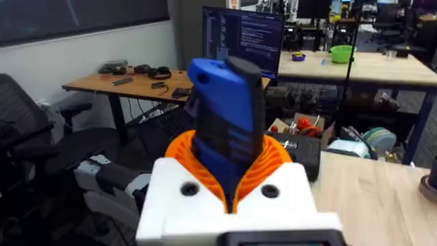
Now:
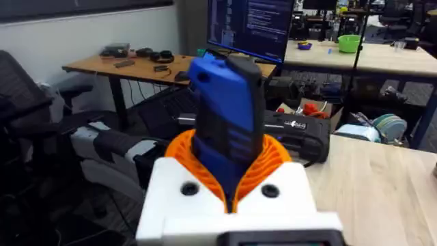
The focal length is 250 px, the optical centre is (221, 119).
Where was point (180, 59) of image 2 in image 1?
[177, 75]
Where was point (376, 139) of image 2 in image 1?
[365, 155]
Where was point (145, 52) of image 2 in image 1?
[142, 68]
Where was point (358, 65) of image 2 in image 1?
[351, 76]
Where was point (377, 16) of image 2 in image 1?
[369, 24]
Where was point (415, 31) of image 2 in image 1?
[408, 36]
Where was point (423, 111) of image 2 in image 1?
[415, 118]
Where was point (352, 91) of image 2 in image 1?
[347, 99]
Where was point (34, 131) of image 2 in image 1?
[36, 153]
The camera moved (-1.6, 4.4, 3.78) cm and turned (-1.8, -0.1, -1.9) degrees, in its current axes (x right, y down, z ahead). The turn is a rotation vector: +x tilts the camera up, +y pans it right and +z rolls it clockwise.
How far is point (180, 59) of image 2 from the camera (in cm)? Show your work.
Match in image 1: (177, 75)
Lens distortion: small
Without the rotation = (177, 75) rotated by (1.8, 0.1, 1.9) degrees = (179, 65)
Shift in y = 65 − 59 = 6 px, too small to triangulate
Depth by eye ≈ 203.8 cm
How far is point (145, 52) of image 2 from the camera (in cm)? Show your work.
Match in image 1: (142, 68)
Lens distortion: small
Without the rotation = (142, 68) rotated by (1.8, 0.1, 1.9) degrees = (144, 57)
Shift in y = 57 − 52 = 5 px, too small to triangulate
Depth by eye ≈ 209.0 cm
